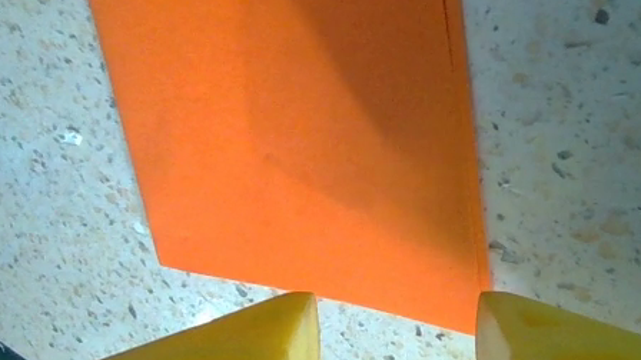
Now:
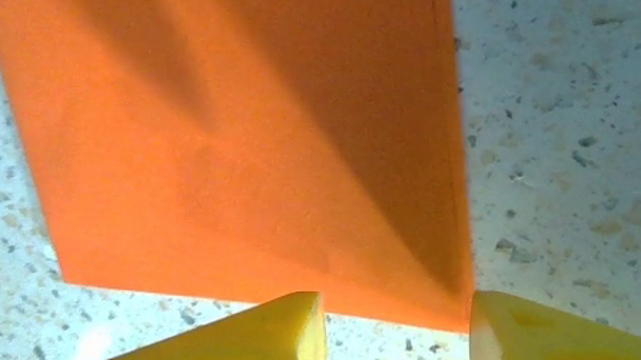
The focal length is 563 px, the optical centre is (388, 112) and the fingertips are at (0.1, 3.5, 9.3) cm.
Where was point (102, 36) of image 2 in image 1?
[189, 54]
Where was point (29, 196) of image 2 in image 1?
[123, 179]
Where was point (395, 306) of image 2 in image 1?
[406, 295]
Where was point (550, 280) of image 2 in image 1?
[536, 282]
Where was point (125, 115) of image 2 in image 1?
[205, 123]
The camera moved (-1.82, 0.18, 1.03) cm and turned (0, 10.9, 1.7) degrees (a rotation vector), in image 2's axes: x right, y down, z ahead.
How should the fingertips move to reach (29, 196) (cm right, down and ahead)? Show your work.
Match in image 1: (123, 179)
Lens distortion: small
Corrected for the turn = (123, 179) rotated by (0, -10.9, -1.7) degrees = (-20, 197)
Disparity in x = -20 - 29 = -49 px
Pixels from centre = -20 - 388 = -408 px
Depth = (focal length · move right - pixels from centre · move ahead) / disparity = (563 · (-1.82) - (-408) · 1.03) / (-49) = (-1024.66 - (-420.24)) / (-49) = -604.42 / (-49) = 12.3 cm
Right of the camera = (x - centre x) · depth / focal length = (29 - 388) · 12.3 / 563 = -7.8 cm
Down from the camera = (y - centre y) · depth / focal length = (196 - 112) · 12.3 / 563 = 1.8 cm
From the fingertips = (right, down, depth) - fingertips = (-7.8, 1.8, 12.3) - (0.1, 3.5, 9.3) = (-7.9, -1.7, 3.0) cm
Between the fingers? no
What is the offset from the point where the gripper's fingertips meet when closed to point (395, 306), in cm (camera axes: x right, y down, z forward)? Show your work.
Match in image 1: (406, 295)
Lens distortion: small
Corrected for the turn = (406, 295) rotated by (0, -10.9, -1.7) degrees = (304, 298)
Disparity in x = 304 - 395 = -91 px
Pixels from centre = 304 - 388 = -84 px
Depth = (focal length · move right - pixels from centre · move ahead) / disparity = (563 · (-1.82) - (-84) · 1.03) / (-91) = (-1024.66 - (-86.52)) / (-91) = -938.14 / (-91) = 10.3 cm
Right of the camera = (x - centre x) · depth / focal length = (395 - 388) · 10.3 / 563 = 0.1 cm
Down from the camera = (y - centre y) · depth / focal length = (306 - 112) · 10.3 / 563 = 3.5 cm
From the fingertips = (right, down, depth) - fingertips = (0.1, 3.5, 10.3) - (0.1, 3.5, 9.3) = (0.0, 0.0, 1.0) cm
Between the fingers? maybe
